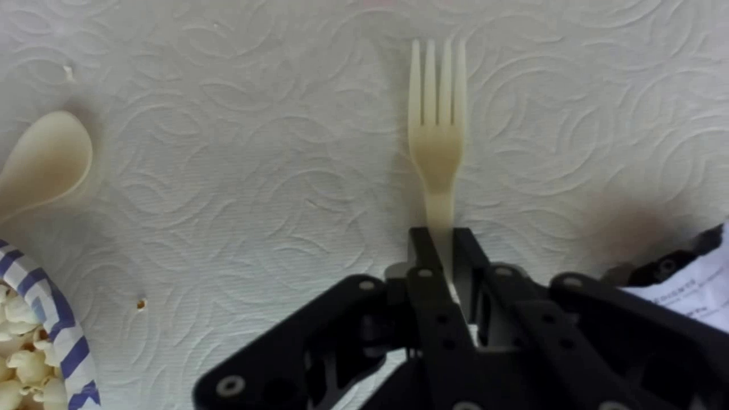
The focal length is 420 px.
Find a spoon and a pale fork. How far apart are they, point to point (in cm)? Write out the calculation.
Spoon: pixel (52, 156), depth ≈ 18.6 cm
Pale fork: pixel (438, 149), depth ≈ 16.8 cm
Gap in the image plane ≈ 16.9 cm
Depth gap = 18.6 - 16.8 = 1.8 cm
Distance = sqrt(gap in the image plane^2 + depth gap^2) = sqrt(16.9^2 + 1.8^2) = 17.0 cm
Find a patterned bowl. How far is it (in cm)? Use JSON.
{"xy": [60, 319], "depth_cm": 15.4}
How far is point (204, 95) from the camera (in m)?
0.189
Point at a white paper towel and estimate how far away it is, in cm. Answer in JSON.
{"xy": [256, 188], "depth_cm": 18.3}
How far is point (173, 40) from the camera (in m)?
0.190
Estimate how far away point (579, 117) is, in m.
0.170
